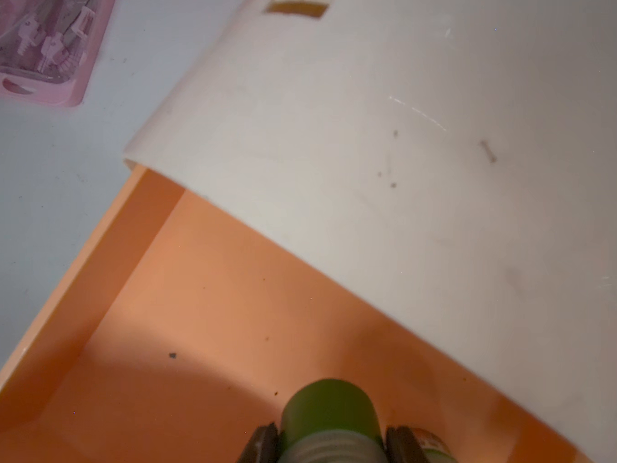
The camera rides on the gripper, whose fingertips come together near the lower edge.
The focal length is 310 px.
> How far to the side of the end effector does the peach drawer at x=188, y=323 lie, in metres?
Around 0.068 m to the left.
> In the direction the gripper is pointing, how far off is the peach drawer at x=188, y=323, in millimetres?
Something like 48 mm.
